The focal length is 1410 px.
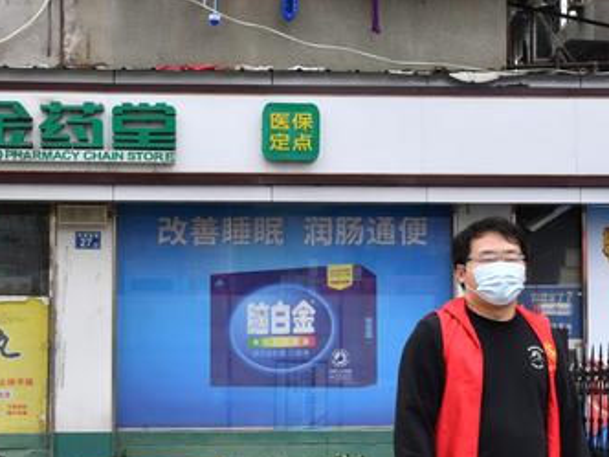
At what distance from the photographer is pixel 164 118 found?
13656mm

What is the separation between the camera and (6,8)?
47.2 feet

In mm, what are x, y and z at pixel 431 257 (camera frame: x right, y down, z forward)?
(1282, 294, 14137)

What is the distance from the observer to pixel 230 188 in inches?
541

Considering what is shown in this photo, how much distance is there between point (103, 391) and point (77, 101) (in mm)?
2817

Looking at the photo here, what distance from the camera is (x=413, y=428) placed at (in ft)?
15.3

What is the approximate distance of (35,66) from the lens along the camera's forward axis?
13948 mm

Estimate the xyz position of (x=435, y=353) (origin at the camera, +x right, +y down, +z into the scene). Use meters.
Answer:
(0.44, 0.42, 4.74)

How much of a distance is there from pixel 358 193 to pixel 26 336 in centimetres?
355

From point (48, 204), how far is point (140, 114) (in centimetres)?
131

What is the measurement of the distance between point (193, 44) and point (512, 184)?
3.48 m

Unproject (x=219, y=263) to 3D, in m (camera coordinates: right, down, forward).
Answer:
(-0.84, 0.35, 14.12)

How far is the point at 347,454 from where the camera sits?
14.0m

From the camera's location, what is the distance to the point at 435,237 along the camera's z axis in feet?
46.5

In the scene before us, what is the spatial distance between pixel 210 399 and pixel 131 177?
234 cm

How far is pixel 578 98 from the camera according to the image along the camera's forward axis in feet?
45.5

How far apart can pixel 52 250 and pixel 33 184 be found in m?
0.72

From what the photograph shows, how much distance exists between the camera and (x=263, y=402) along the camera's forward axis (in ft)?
46.2
